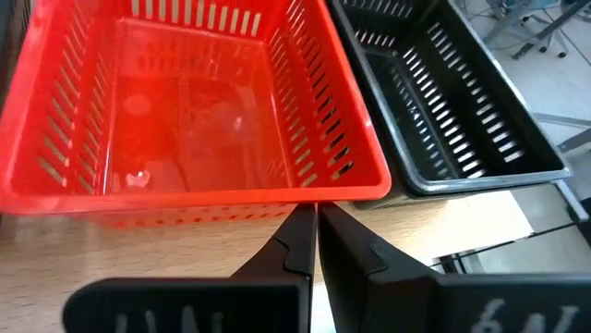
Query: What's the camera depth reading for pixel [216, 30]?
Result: Roughly 20.1 cm from the viewpoint.
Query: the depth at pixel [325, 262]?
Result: Close to 9.4 cm.
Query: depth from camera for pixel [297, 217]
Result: Its depth is about 9.0 cm.
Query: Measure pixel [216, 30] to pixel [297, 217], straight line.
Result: About 16.2 cm, straight-line.
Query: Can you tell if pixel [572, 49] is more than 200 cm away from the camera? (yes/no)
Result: yes
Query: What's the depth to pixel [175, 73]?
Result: Maybe 17.8 cm.
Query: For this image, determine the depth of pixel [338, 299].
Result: 8.1 cm from the camera.
